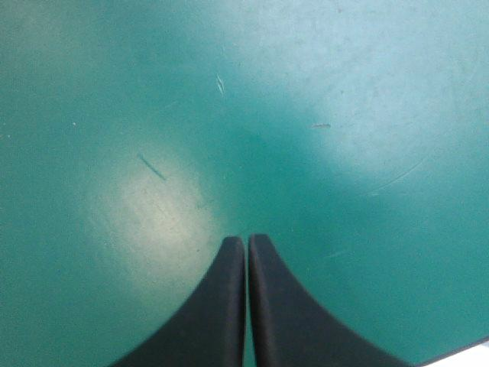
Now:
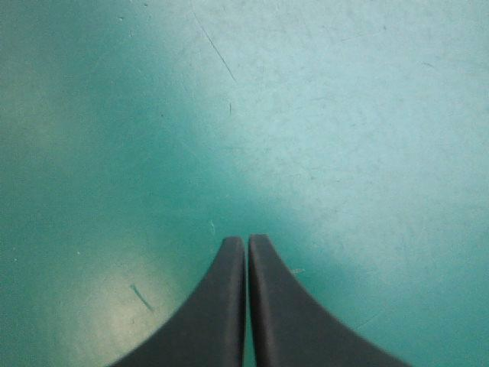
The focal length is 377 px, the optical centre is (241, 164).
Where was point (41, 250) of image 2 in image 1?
[34, 124]
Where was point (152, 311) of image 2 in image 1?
[164, 180]
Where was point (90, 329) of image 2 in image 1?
[101, 202]
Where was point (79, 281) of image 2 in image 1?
[81, 155]
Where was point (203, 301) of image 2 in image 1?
on the gripper
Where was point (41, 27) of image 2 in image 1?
out of view
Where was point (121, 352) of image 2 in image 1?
[138, 222]
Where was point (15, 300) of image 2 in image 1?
[17, 178]
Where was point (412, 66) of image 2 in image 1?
out of view
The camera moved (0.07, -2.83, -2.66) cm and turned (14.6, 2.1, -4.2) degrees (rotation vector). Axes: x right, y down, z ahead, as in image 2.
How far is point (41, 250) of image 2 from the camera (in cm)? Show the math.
Match in image 1: (34, 124)
Lens distortion: small
With the camera's turn undone = (34, 124) rotated by (-14.6, -2.1, 4.2) degrees = (16, 205)
Shift in y = 205 - 250 = -45 px
Pixels from centre = 205 - 164 = 41 px
Depth = (focal length · move down - pixels from centre · move ahead) / shift = (377 · (-2.83) - 41 · (-2.66)) / (-45) = (-1066.91 - (-109.06)) / (-45) = -957.85 / (-45) = 21.3 cm
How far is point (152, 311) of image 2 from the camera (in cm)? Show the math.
Match in image 1: (164, 180)
Lens distortion: small
With the camera's turn undone = (164, 180) rotated by (-14.6, -2.1, 4.2) degrees = (141, 273)
Shift in y = 273 - 311 = -38 px
Pixels from centre = 273 - 164 = 109 px
Depth = (focal length · move down - pixels from centre · move ahead) / shift = (377 · (-2.83) - 109 · (-2.66)) / (-38) = (-1066.91 - (-289.94)) / (-38) = -776.97 / (-38) = 20.4 cm
